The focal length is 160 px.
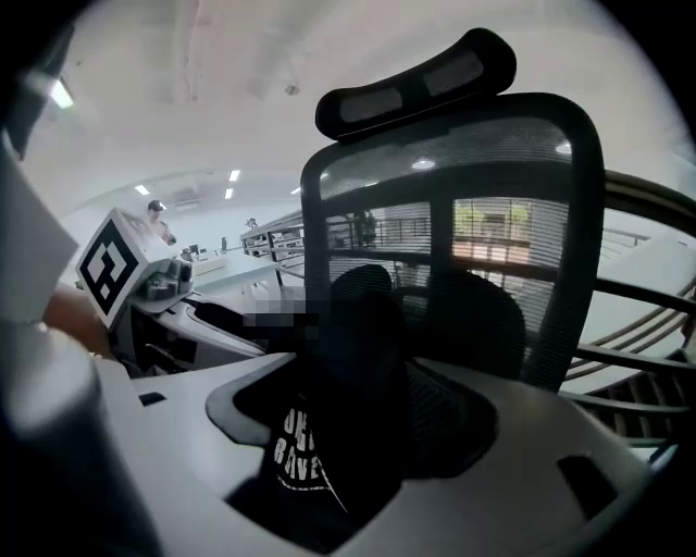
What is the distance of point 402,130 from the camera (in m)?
0.212

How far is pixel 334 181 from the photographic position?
306 mm

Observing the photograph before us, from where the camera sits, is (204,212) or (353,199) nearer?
(353,199)

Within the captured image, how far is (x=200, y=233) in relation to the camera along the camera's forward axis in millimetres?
4325

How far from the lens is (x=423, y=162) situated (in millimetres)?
206

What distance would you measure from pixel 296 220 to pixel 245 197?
223.02 inches

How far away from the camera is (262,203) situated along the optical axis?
5.318 metres

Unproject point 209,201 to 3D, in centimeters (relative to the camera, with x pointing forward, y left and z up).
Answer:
(424.4, 466.5, 248.2)

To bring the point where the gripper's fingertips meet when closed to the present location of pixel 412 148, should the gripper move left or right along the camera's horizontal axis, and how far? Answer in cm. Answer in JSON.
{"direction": "right", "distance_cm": 10.7}

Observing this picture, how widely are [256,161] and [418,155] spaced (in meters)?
3.166

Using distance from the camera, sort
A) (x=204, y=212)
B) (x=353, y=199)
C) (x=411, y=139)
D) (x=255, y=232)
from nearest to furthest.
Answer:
1. (x=411, y=139)
2. (x=353, y=199)
3. (x=255, y=232)
4. (x=204, y=212)

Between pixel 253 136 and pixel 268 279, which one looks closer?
pixel 268 279

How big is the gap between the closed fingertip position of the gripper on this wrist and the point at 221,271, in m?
1.050

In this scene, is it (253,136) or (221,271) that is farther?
(253,136)

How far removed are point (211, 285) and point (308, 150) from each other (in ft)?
10.860

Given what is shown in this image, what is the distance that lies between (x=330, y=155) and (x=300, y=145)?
3378mm

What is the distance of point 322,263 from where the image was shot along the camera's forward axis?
0.335 m

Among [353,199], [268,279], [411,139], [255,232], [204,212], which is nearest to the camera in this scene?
[411,139]

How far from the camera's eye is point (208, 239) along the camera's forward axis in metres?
4.487

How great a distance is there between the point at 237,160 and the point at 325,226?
3.041 meters

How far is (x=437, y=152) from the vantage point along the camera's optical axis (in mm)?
190

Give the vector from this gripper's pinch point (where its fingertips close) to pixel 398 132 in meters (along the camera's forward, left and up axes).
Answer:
(0.111, -0.089, 0.294)

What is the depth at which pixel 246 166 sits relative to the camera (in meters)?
2.173

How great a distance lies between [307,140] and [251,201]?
3531 millimetres

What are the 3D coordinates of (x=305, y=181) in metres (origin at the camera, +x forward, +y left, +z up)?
(0.334, 0.099, 0.214)

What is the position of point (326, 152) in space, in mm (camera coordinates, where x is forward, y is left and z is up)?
(306, 48, 266)
